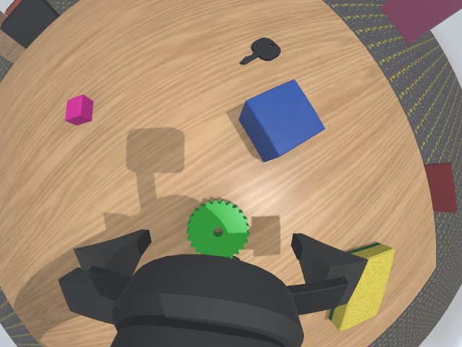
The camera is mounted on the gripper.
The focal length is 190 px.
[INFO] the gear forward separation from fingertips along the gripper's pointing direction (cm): 1.4
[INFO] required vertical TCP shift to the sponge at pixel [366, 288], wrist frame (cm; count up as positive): -6.7
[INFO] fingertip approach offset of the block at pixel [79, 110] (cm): 1.8
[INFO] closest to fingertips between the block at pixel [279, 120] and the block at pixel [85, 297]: block at pixel [279, 120]
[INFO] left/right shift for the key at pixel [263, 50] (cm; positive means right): +3.8
